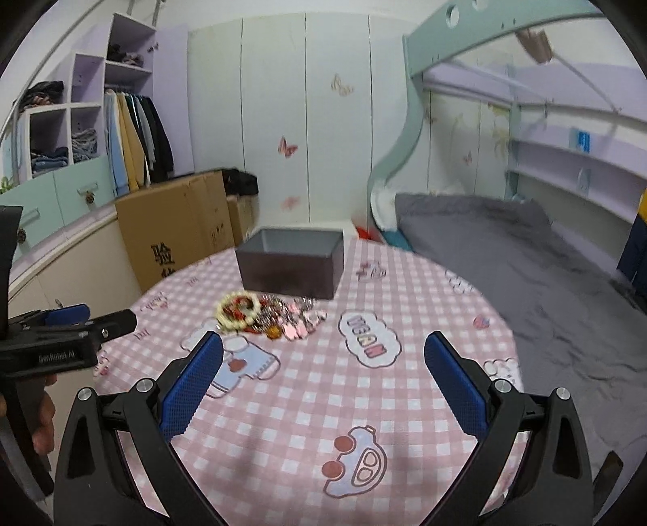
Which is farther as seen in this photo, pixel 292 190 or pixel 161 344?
pixel 292 190

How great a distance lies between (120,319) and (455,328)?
342mm

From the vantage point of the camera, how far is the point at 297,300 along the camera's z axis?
1.112ft

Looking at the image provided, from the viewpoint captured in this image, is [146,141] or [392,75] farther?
[392,75]

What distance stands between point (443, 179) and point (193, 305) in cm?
165.7

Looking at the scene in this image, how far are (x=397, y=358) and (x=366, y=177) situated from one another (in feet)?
4.651

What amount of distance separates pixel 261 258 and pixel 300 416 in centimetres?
21.1

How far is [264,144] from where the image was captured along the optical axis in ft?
4.482

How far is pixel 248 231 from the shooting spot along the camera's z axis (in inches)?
55.75

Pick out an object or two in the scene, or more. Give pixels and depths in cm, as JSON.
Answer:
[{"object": "grey bed", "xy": [525, 262], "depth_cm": 74.3}, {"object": "printed cloud", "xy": [369, 343], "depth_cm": 26.2}]

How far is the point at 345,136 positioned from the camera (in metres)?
1.363

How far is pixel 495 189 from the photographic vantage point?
1.489 metres

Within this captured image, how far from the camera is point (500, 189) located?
1.484 metres

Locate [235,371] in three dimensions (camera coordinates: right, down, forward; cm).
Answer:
(-9.0, 11.2, 23.2)

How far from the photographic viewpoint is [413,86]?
1.168m

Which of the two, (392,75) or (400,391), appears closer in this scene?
(400,391)

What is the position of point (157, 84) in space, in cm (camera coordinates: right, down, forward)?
(-104.2, -113.5, 100.3)

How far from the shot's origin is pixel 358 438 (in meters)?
0.165
